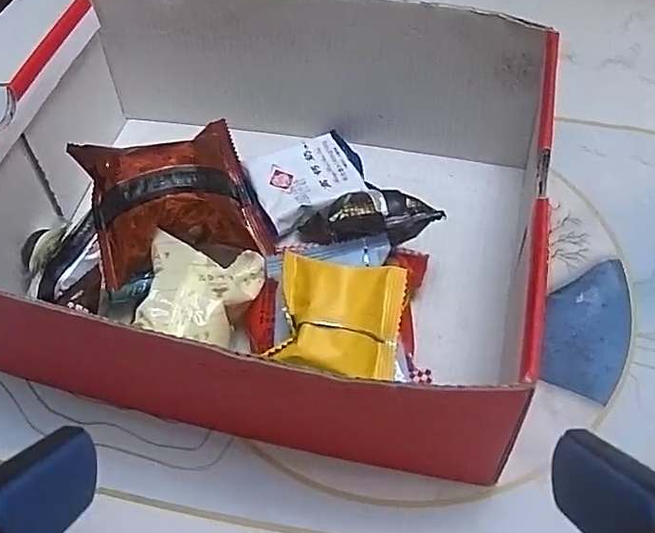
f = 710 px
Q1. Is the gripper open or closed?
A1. The gripper is open, with its two jaws far apart.

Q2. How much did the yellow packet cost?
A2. The photo doesn't show a price, so I can't tell.

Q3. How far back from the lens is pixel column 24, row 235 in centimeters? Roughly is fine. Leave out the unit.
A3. 38

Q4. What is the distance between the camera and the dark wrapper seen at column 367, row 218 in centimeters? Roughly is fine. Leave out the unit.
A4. 34

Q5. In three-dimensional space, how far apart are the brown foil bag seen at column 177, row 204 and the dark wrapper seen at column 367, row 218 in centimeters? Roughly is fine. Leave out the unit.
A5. 9

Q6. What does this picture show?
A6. An open red cardboard box with a pale interior holds several small wrapped packets in brown, white, black, cream, yellow and red, on a pale patterned surface with two dark blue gripper tips in the foreground.

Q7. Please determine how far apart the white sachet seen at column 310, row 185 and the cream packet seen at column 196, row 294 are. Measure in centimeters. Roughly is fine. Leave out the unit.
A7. 11

